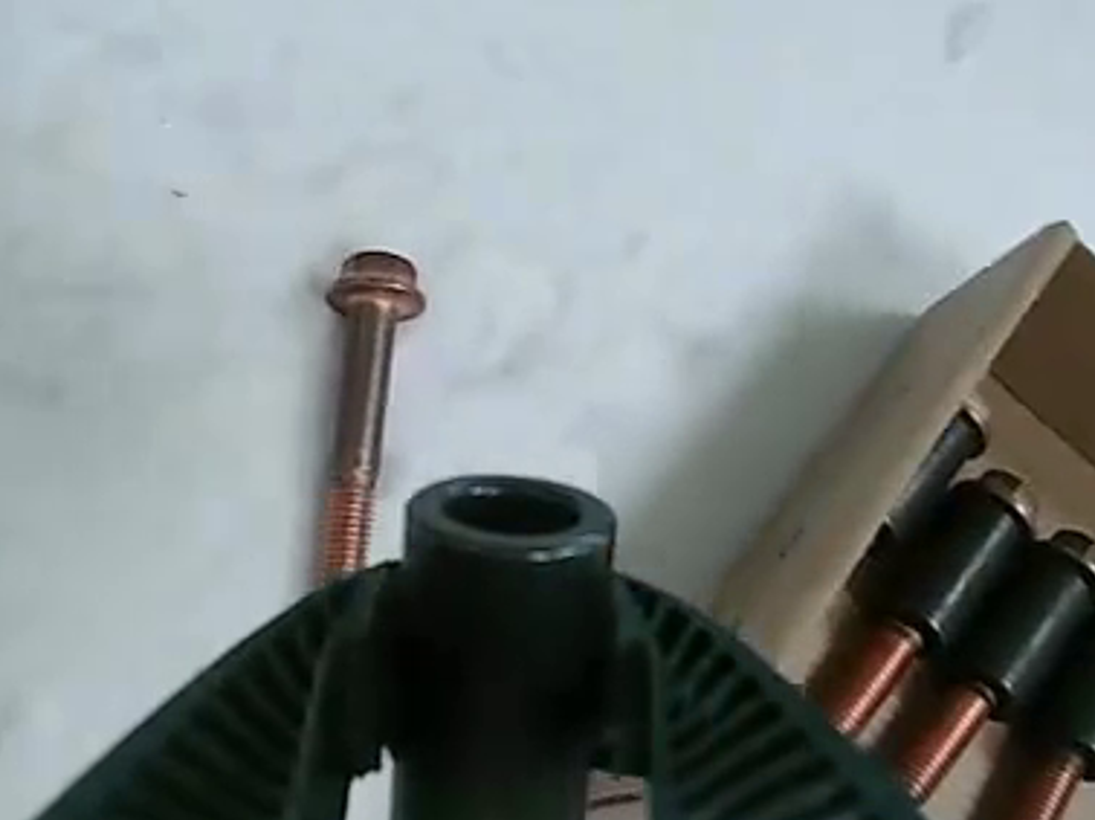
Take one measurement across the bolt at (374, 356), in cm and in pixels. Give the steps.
Actual size ≈ 5.7 cm
Endpoints: (368, 538), (378, 249)
Size in pixels = √((378 - 368)² + (538 - 249)²) = 289 px
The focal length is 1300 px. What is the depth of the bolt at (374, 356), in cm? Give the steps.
Distance from the camera = focal length × actual size / size in pixels = 1300 × 5.7 / 289 = 25.6 cm
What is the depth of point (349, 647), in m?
0.12
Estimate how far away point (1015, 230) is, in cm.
33.6
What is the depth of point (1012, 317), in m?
0.26
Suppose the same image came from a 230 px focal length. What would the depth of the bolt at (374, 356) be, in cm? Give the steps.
Distance from the camera = focal length × actual size / size in pixels = 230 × 5.7 / 289 = 4.5 cm
